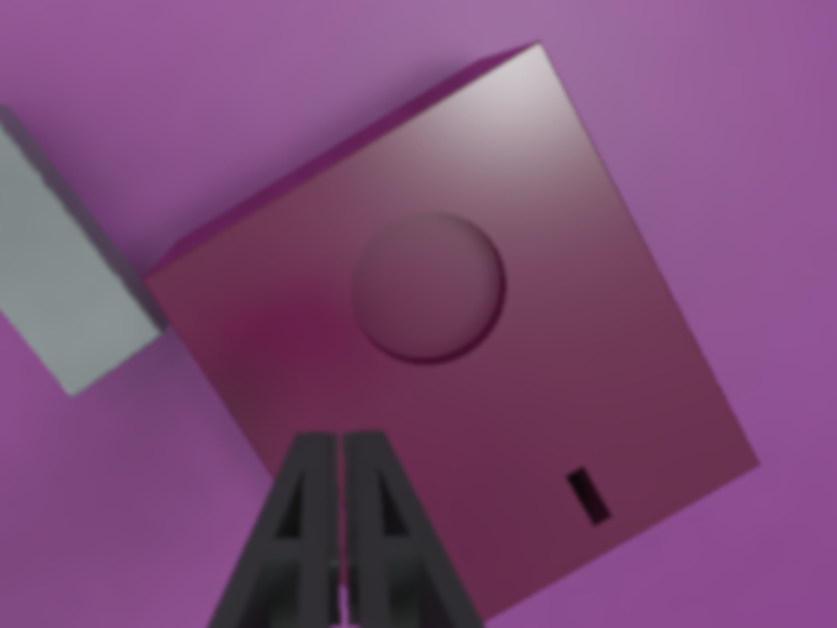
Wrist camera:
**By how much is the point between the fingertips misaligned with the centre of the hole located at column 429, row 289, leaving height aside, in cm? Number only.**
2.7

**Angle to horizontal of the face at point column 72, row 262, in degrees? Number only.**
0

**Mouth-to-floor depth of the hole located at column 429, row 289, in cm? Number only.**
0.7

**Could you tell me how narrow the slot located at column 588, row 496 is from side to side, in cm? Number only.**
0.5

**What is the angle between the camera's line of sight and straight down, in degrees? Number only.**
16

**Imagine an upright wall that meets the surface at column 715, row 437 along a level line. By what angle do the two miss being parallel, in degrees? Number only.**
90

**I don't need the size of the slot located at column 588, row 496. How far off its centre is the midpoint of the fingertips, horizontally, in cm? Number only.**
7.2

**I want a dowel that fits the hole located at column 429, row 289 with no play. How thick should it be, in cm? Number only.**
3.5

